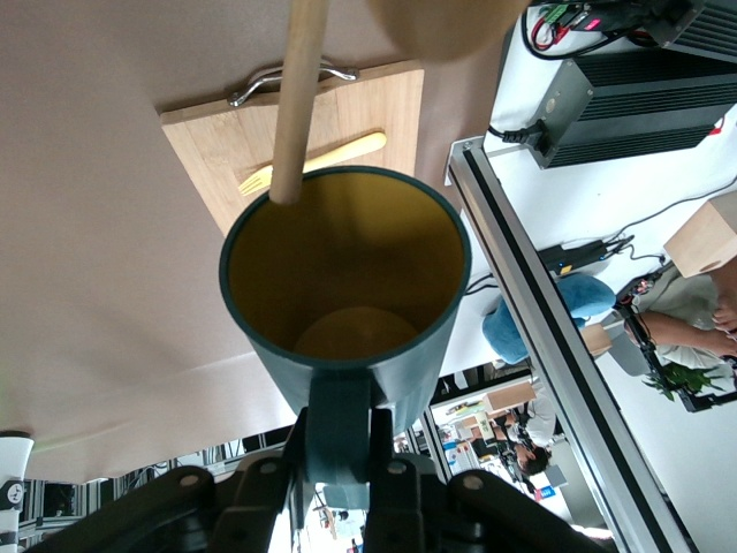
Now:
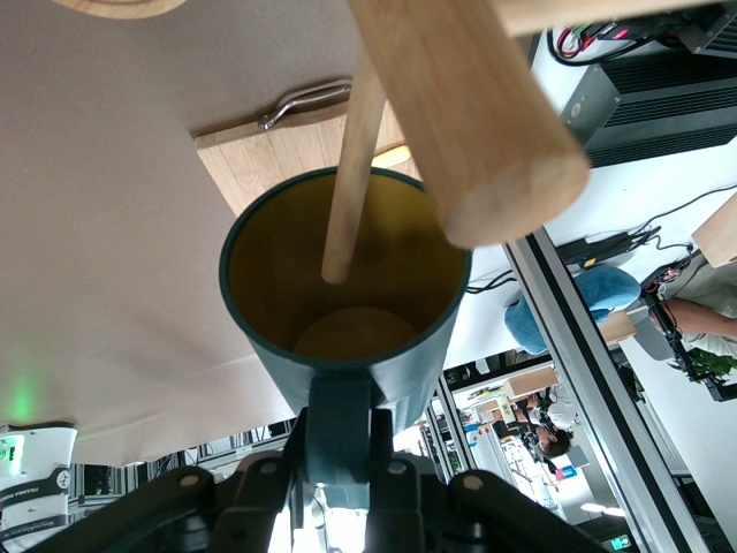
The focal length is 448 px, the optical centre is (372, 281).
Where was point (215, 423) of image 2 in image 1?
[186, 435]
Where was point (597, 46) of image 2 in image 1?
[570, 40]
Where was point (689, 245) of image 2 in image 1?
[661, 257]
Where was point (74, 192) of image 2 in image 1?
[29, 168]
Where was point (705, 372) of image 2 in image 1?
[678, 382]
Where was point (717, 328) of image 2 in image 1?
[690, 340]
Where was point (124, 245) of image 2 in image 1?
[85, 232]
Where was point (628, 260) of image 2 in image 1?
[603, 270]
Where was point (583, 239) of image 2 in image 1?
[559, 245]
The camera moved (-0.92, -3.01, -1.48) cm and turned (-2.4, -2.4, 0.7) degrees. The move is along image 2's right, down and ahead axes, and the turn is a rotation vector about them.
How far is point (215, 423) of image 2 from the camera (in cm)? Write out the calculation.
In image 1: (186, 435)
Lens distortion: small
Corrected for the turn = (186, 435) rotated by (2.4, 2.4, -0.7) degrees = (212, 414)
Parallax in y = 414 − 423 = -9 px, too small to triangulate
Depth ≈ 139.3 cm
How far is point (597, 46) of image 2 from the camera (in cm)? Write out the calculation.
In image 1: (570, 40)
Lens distortion: small
Corrected for the turn = (570, 40) rotated by (2.4, 2.4, -0.7) degrees = (595, 7)
Parallax in y = 7 − 46 = -39 px
Pixels from centre = 7 − 281 = -274 px
Depth = (focal length × move down − pixels from centre × move ahead) / parallax = (448 × (-3.01) − (-274) × (-1.48)) / (-39) = (-1348.48 − 405.52) / (-39) = -1754 / (-39) = 45.0 cm
